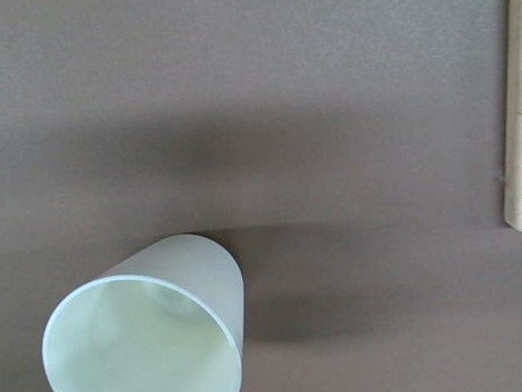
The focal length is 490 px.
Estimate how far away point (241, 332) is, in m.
0.198
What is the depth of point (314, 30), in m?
0.218
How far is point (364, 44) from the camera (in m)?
0.219
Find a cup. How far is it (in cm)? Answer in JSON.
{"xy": [142, 342], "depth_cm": 23.8}
